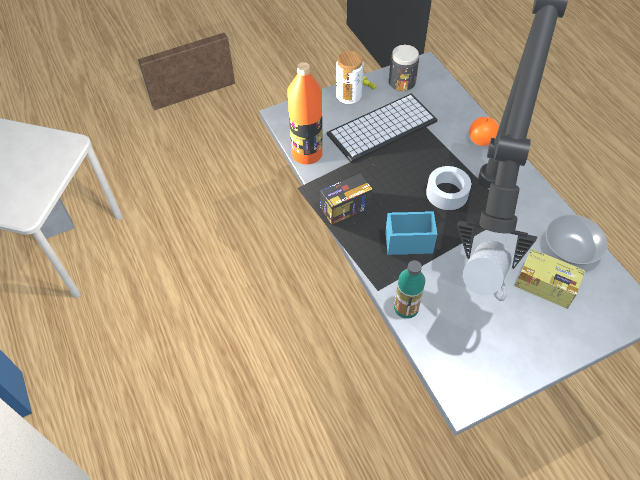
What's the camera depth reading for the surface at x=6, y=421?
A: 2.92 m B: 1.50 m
B
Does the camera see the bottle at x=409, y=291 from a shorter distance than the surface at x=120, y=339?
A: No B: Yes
B
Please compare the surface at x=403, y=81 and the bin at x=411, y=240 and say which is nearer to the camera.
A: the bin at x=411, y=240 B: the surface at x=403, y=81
A
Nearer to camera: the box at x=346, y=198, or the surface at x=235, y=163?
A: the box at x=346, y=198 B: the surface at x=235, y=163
A
